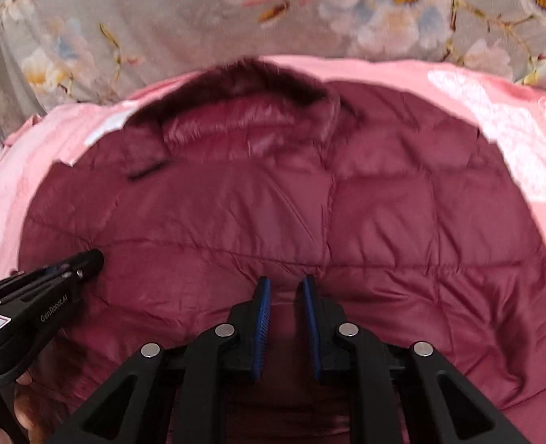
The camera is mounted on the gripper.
1. Given the spot at [242, 321] and the spot at [278, 310], return the one farther from the camera.
spot at [278, 310]
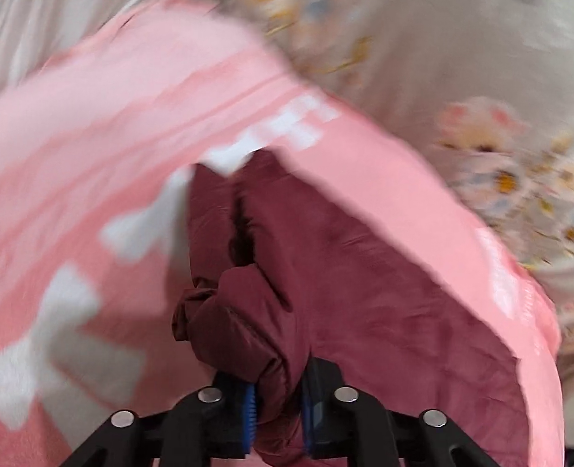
2. Given the spot at [474, 405] and the spot at [369, 204], return the one farther from the camera.
spot at [369, 204]
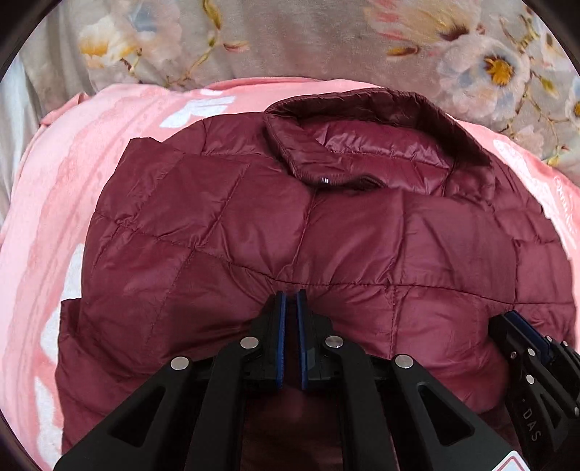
3. Given the spot at [286, 173] and the spot at [220, 275], return the one farther from the camera.
spot at [286, 173]
